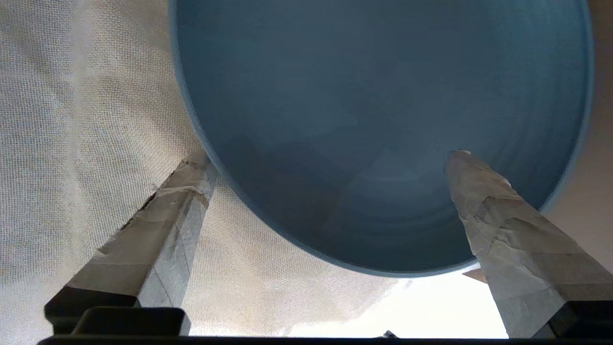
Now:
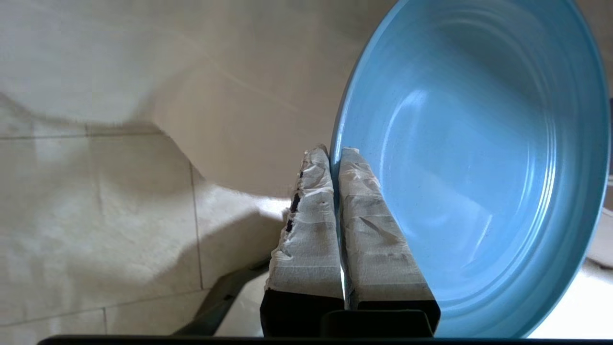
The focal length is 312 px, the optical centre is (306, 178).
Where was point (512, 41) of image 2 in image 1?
out of view
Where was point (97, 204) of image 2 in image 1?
out of view
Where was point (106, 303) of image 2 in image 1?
out of view
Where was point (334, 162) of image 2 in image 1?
moved
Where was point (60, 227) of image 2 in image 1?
out of view
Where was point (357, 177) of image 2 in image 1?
moved
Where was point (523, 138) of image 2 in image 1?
out of view
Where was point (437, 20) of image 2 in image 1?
out of view
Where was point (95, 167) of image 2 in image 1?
out of view
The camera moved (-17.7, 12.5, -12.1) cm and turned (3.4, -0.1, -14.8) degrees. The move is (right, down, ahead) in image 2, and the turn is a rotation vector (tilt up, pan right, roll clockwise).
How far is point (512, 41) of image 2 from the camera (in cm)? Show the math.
Same point in image 1: out of view, so can't triangulate
Depth ~ 16.7 cm
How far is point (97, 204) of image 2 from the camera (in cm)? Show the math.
Same point in image 1: out of view, so can't triangulate
Depth ~ 60.3 cm
